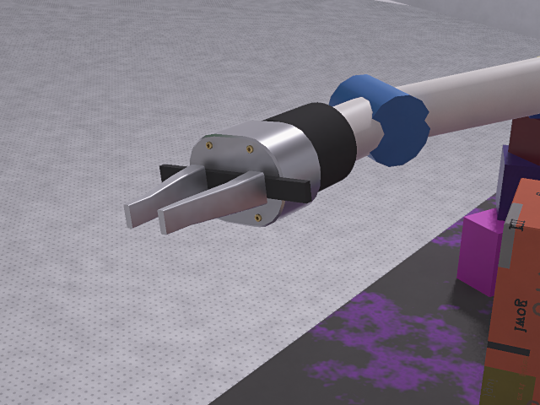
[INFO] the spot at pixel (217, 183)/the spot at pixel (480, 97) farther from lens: The spot at pixel (480, 97)
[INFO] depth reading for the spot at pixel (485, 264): 2.7ft
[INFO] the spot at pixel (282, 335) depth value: 6.8ft
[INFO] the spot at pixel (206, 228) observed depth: 8.5ft
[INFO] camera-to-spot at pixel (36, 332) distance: 6.8ft
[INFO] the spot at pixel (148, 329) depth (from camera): 6.8ft
